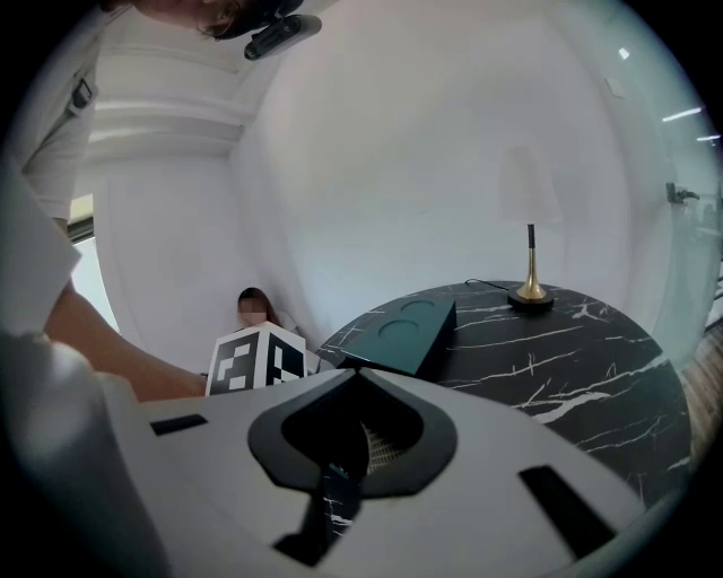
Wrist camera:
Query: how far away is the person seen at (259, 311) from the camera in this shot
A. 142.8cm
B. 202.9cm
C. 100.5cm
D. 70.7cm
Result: C. 100.5cm
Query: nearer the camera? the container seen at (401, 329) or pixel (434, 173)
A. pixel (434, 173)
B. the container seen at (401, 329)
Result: B. the container seen at (401, 329)
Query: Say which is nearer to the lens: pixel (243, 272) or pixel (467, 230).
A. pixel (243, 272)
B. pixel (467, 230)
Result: B. pixel (467, 230)
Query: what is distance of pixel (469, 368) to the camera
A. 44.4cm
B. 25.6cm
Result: B. 25.6cm
